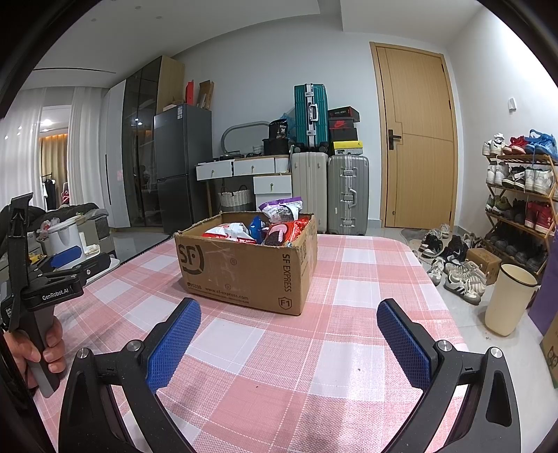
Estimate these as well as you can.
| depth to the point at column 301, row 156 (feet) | 6.8 |
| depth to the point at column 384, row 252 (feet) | 1.8 |
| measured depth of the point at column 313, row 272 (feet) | 1.4 |
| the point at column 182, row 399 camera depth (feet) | 0.5 |
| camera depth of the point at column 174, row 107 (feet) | 6.6 |
